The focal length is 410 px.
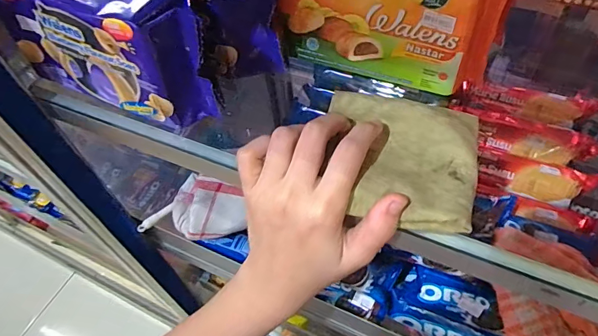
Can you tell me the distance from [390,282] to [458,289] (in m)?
0.066

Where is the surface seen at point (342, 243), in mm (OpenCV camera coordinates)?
(26, 46, 251)

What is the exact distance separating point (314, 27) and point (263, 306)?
0.684 feet

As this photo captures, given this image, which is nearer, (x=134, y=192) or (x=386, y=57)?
(x=386, y=57)

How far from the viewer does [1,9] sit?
303mm

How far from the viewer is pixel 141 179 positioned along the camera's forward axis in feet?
3.046

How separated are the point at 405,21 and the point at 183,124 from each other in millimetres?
174

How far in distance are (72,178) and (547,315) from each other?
18.01 inches

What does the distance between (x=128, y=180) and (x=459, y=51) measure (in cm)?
81.8

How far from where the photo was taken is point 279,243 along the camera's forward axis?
0.253m

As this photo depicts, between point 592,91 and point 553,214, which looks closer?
point 553,214

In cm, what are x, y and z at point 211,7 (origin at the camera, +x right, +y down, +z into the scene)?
(-6.2, -11.4, 29.4)

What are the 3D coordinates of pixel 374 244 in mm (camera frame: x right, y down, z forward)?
(45, 45, 245)

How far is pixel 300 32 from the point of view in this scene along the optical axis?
326 mm

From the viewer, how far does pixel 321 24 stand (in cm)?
31.3

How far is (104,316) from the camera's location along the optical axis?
1847 millimetres

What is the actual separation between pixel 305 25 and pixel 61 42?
181 millimetres

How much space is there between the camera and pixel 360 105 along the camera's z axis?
28.3 cm

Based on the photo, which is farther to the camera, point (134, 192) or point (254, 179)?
point (134, 192)

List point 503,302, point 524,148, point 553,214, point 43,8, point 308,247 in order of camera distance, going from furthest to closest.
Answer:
1. point 524,148
2. point 553,214
3. point 503,302
4. point 43,8
5. point 308,247

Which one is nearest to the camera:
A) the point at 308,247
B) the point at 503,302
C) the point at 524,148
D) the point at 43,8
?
the point at 308,247

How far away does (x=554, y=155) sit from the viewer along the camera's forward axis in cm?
51.8

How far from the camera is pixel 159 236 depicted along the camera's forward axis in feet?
1.762
